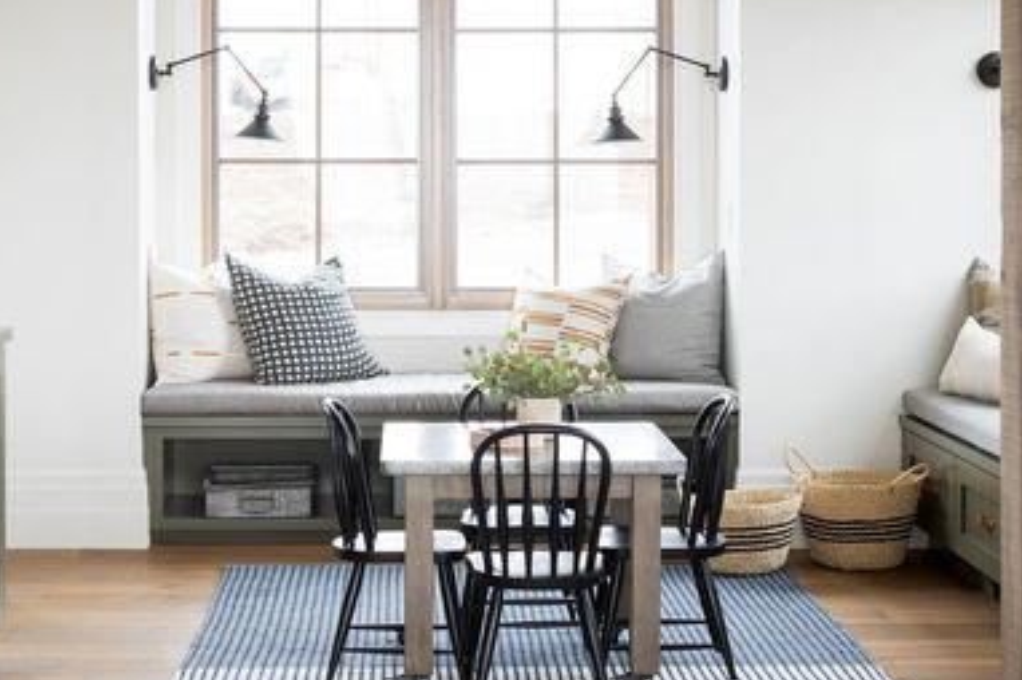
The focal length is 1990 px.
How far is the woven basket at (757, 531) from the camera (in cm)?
667.2
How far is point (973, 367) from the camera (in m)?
6.844
